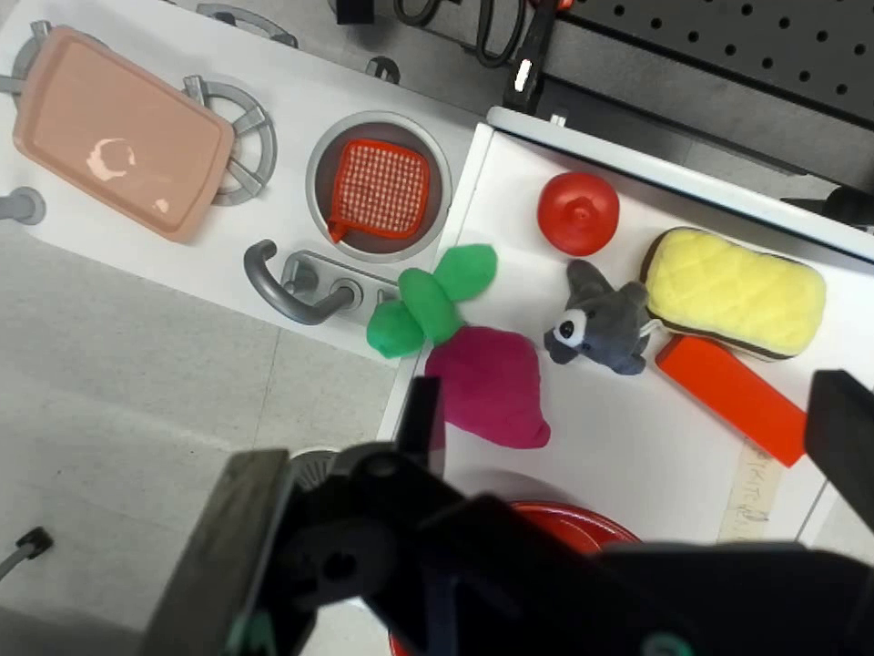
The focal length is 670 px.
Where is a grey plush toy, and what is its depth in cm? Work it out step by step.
Pixel: (600, 331)
Edge pixels: (566, 310), (648, 337)
Span in pixels = √((648 - 566)² + (337 - 310)²) = 86 px
Physical span ≈ 4.1 cm
Depth = focal length · physical span / span in pixels = 670 · 4.1 / 86 = 31.9 cm
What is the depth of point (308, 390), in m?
1.306
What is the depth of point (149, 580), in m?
1.434
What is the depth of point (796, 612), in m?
0.084
